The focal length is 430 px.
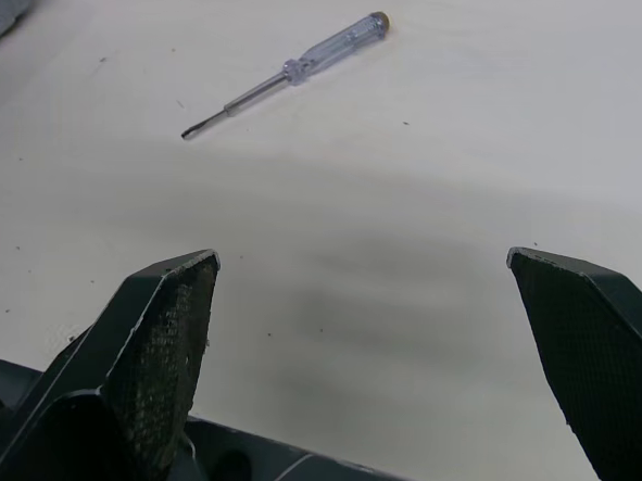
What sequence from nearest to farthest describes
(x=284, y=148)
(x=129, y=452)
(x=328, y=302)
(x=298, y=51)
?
(x=129, y=452), (x=328, y=302), (x=284, y=148), (x=298, y=51)

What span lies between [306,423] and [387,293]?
0.172 ft

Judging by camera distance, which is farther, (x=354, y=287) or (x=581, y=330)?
(x=354, y=287)

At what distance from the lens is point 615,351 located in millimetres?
65

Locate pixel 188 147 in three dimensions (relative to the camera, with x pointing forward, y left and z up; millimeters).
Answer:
(205, 64, 45)

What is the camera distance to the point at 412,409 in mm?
131

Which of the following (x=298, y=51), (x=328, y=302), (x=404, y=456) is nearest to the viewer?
(x=404, y=456)

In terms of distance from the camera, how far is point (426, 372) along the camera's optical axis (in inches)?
5.32

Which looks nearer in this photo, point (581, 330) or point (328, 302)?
point (581, 330)

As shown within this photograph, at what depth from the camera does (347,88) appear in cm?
22.2

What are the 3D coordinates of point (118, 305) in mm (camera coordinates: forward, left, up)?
(67, 32, -10)

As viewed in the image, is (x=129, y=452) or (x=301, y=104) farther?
(x=301, y=104)

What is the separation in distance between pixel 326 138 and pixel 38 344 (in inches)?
5.76

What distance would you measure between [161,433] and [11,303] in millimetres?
136

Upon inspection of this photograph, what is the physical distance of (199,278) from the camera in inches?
3.52

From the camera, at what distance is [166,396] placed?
0.070 meters

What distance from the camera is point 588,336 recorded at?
72 mm

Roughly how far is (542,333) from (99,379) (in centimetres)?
8.2

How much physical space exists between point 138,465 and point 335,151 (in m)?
0.161

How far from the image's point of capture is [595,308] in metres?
0.070

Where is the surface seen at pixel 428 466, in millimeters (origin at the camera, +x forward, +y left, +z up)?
(121, -31, -65)

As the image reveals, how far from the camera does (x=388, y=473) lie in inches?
4.91

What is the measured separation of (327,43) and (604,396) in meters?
0.223
